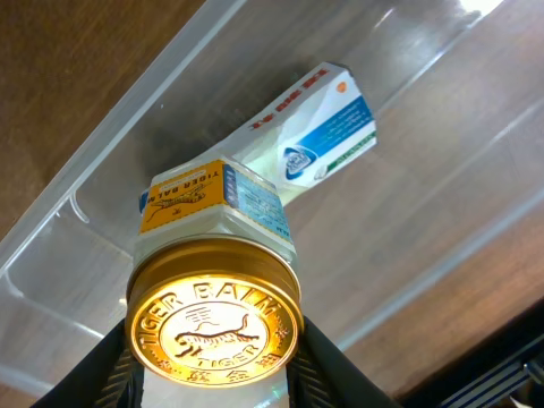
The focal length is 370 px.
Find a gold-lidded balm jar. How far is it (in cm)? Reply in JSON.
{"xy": [213, 326], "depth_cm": 7.9}
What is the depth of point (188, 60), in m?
0.19
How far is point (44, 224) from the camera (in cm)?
21.8
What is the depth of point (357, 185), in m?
0.24
